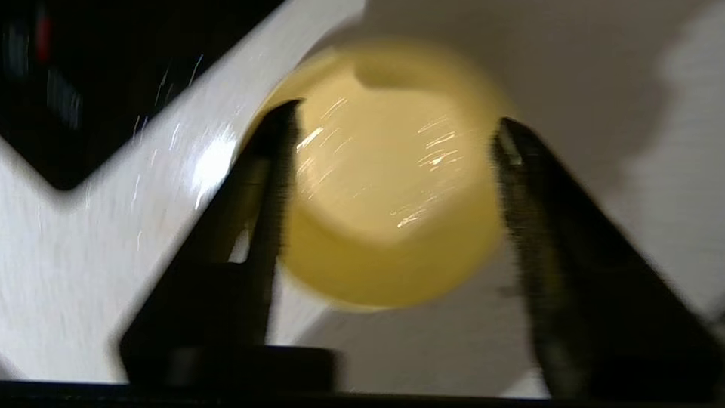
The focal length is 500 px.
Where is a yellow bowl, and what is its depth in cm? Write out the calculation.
Position in the image: (394, 231)
Opposite edges: (379, 40), (411, 305)
Size in pixels = sqrt((411 - 379)^2 + (305 - 40)^2) = 267 px
Real size: about 13.1 cm
Distance from the camera = focal length * real size / size in pixels = 500 * 13.1 / 267 = 24.5 cm
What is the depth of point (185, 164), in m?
0.266
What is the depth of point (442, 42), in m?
0.254
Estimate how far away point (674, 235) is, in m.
0.279
